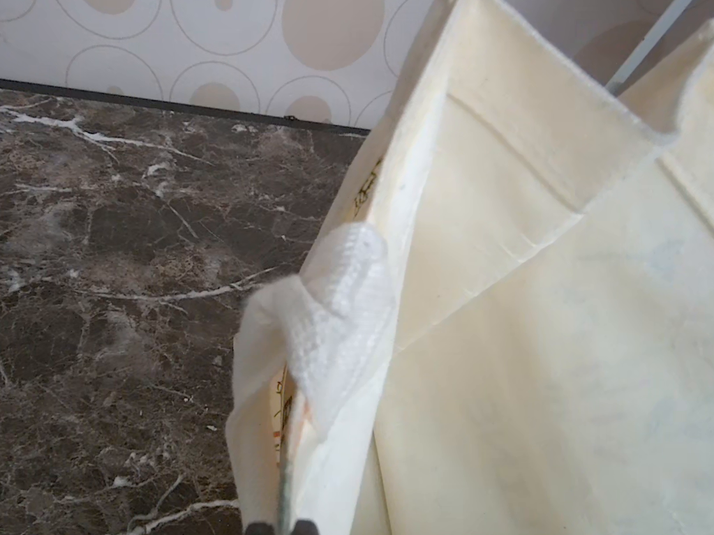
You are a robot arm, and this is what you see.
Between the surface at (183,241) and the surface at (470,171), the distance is 0.30 m.
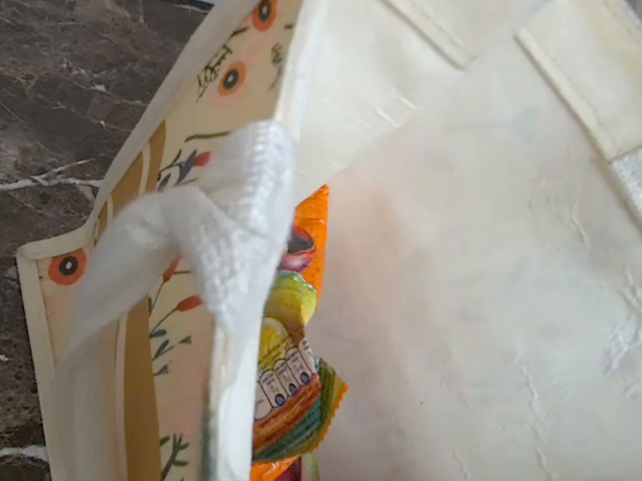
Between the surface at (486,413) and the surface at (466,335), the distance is 0.04 m.
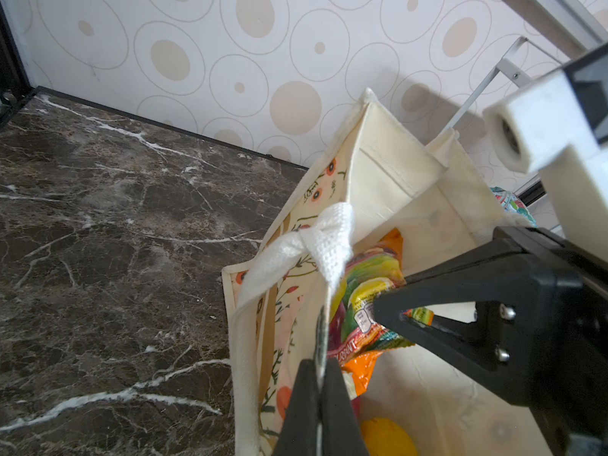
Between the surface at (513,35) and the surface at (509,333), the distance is 0.57 m.
